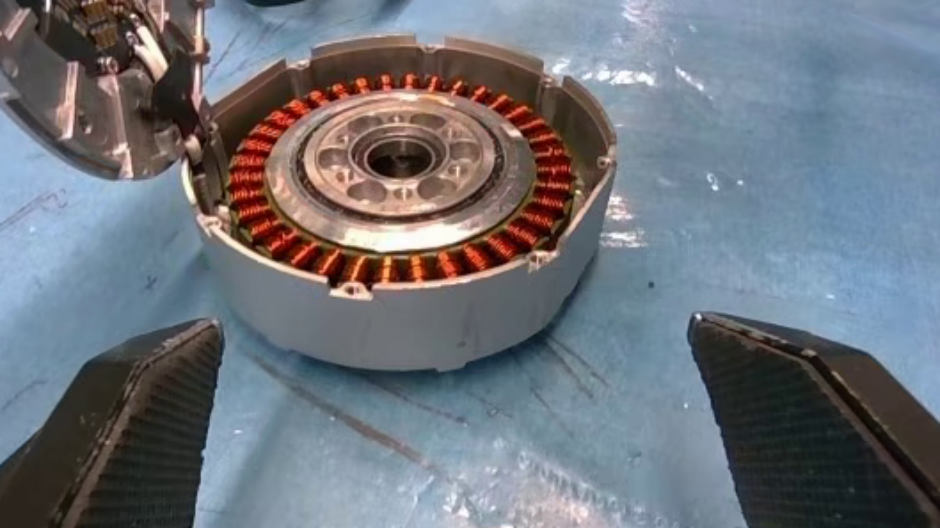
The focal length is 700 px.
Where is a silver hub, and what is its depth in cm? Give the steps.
Pixel: (393, 171)
Edges: (267, 171), (533, 171)
Size in the image = 533 - 267 = 266 px
Physical size ~ 5.9 cm
Depth = focal length * physical size / size in the image = 700 * 5.9 / 266 = 15.5 cm
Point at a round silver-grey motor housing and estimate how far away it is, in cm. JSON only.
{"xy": [441, 324], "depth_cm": 12.8}
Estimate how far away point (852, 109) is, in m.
0.21
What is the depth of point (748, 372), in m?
0.09
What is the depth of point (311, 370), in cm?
14.8
